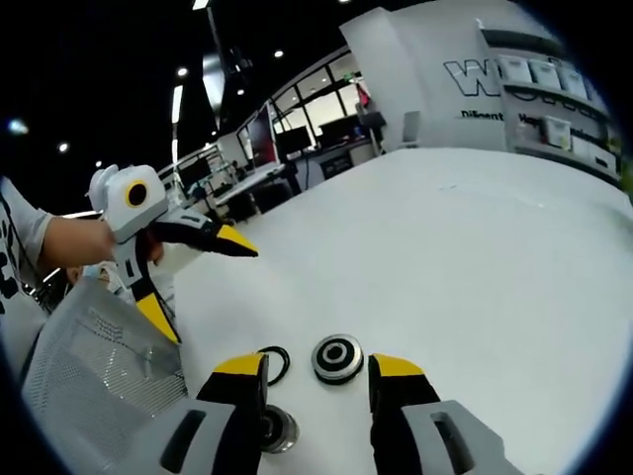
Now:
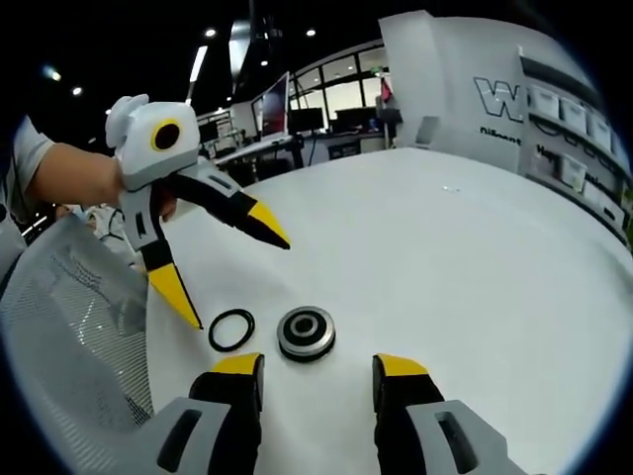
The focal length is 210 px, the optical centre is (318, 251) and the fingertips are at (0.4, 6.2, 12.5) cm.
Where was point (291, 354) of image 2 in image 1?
[326, 379]
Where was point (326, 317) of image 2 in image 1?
[353, 341]
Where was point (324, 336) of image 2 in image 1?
[354, 359]
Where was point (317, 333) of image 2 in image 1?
[347, 358]
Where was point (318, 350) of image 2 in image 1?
[350, 372]
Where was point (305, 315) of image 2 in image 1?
[334, 343]
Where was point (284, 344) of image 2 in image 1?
[319, 371]
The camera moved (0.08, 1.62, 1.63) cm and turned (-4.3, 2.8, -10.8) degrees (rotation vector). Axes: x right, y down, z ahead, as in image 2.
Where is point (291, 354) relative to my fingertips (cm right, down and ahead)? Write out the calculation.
Same point in image 1: (326, 379)
Lens distortion: too large to triangulate
Estimated depth ≈ 13.4 cm
Right of the camera ≈ -1.9 cm
Down from the camera ≈ 7.2 cm
Offset = (right, down, depth) - fingertips = (-1.9, 7.2, 13.4) - (0.4, 6.2, 12.5) = (-2.3, 1.0, 0.9) cm
Between the fingers? maybe
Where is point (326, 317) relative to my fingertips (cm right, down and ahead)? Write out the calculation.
Same point in image 1: (353, 341)
Lens distortion: small
Corrected for the turn = (353, 341) rotated by (4.3, -2.8, 10.8) degrees = (326, 326)
Parallax in y = 326 - 317 = 9 px, too small to triangulate
Estimated depth ≈ 14.7 cm
Right of the camera = (x - centre x) * depth / focal length = (326 - 318) * 14.7 / 210 = 0.6 cm
Down from the camera = (y - centre y) * depth / focal length = (317 - 251) * 14.7 / 210 = 4.6 cm
Offset = (right, down, depth) - fingertips = (0.6, 4.6, 14.7) - (0.4, 6.2, 12.5) = (0.2, -1.6, 2.2) cm
Between the fingers? no
